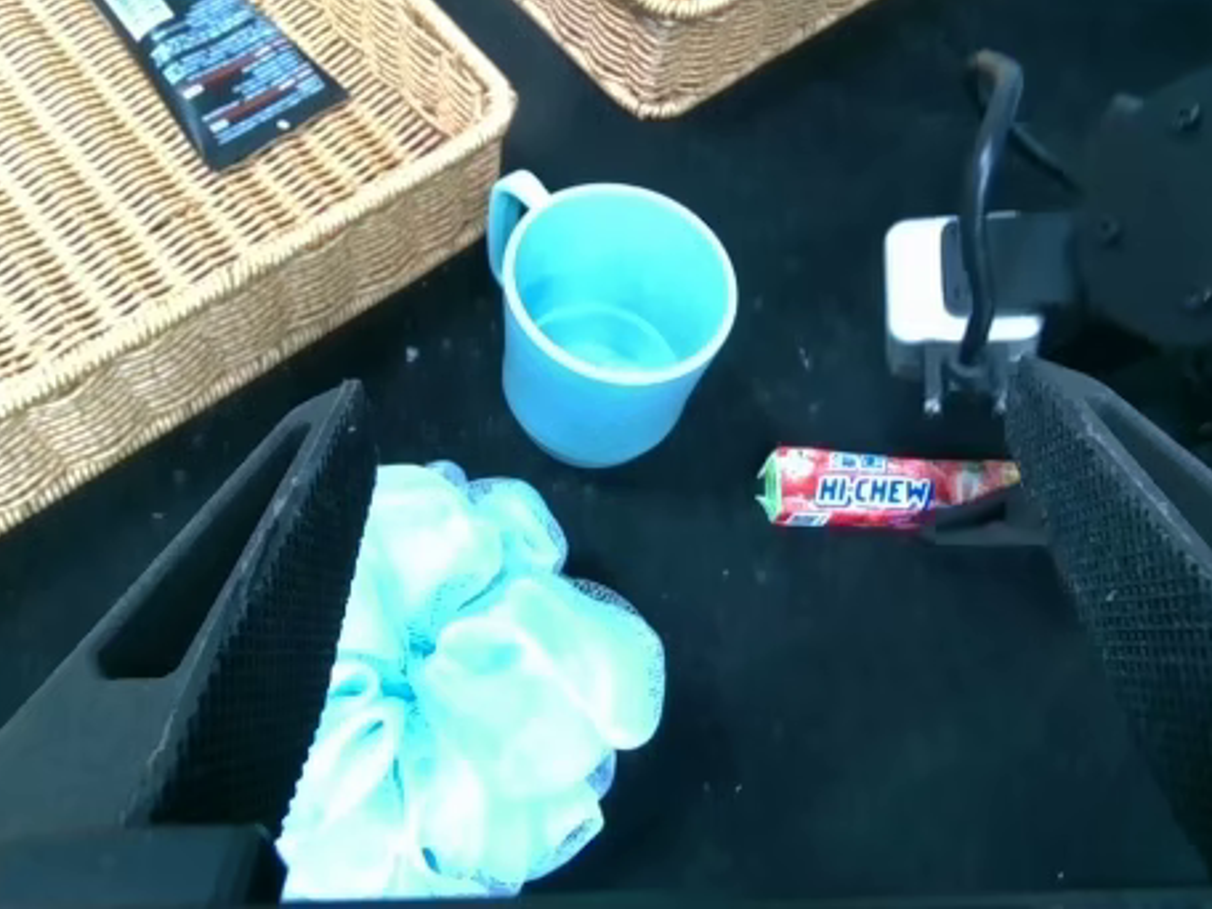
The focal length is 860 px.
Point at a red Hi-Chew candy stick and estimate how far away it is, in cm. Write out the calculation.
Position in the image: (830, 487)
Edges: (886, 528), (888, 459)
Size in pixels = sqrt((888 - 886)**2 + (528 - 459)**2) = 69 px
True size ~ 2.9 cm
Depth = focal length * true size / size in pixels = 860 * 2.9 / 69 = 36.1 cm
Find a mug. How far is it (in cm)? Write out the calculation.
Position in the image: (612, 267)
Edges: (612, 184), (612, 463)
Size in pixels = 463 - 184 = 279 px
True size ~ 10.5 cm
Depth = focal length * true size / size in pixels = 860 * 10.5 / 279 = 32.4 cm
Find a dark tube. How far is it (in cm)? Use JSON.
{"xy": [240, 83], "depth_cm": 38.0}
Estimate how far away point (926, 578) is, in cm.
35.8
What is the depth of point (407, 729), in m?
0.223
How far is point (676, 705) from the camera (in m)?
0.319
